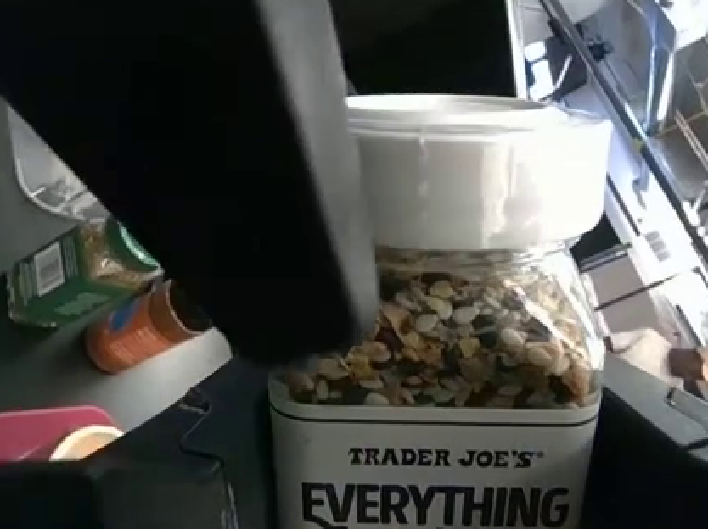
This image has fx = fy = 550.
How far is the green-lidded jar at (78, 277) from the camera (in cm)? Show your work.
Actual size ~ 5.4 cm
Edges: (60, 235), (93, 310)
Apparent size = sqrt((93 - 60)**2 + (310 - 235)**2) = 82 px
Depth = focal length * actual size / apparent size = 550 * 5.4 / 82 = 36.2 cm
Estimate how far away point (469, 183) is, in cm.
6.2
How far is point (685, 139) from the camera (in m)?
3.968
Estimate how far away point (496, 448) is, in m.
0.070
